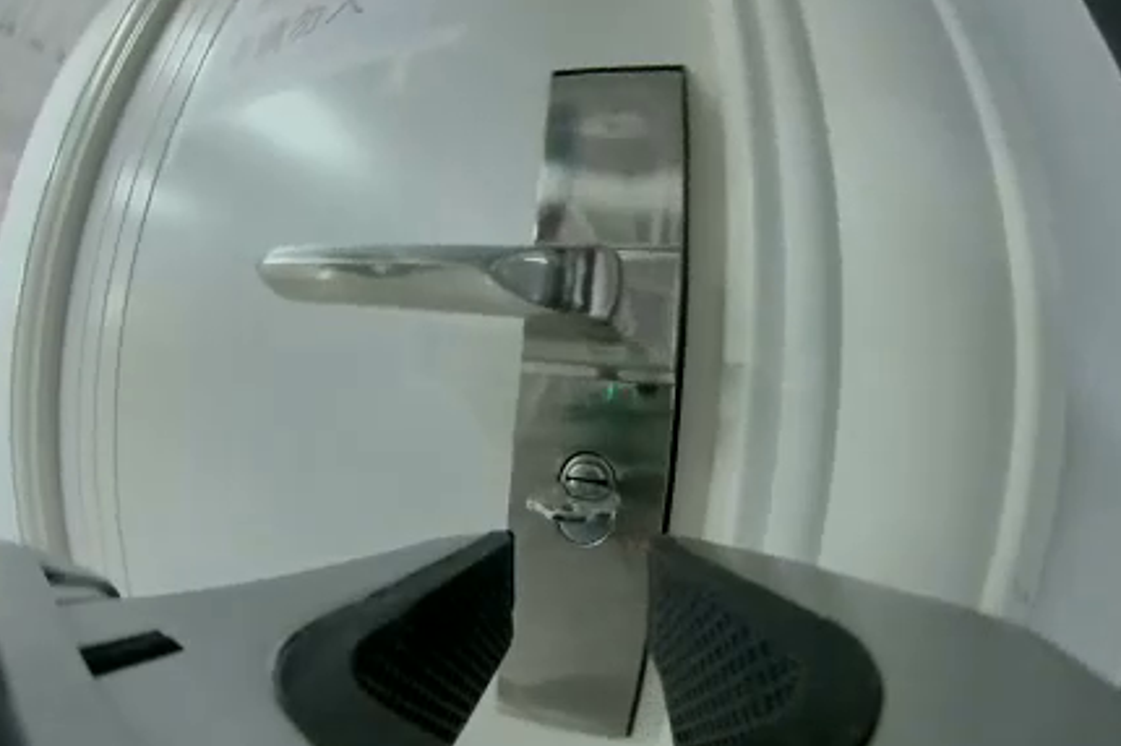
How wide is the handle located at (457, 280), so I know how far to open the claw? Measure in mm.
20 millimeters.
In this picture, how far from the camera is the handle located at (457, 280)?
[A] 71 millimeters
[B] 110 millimeters
B
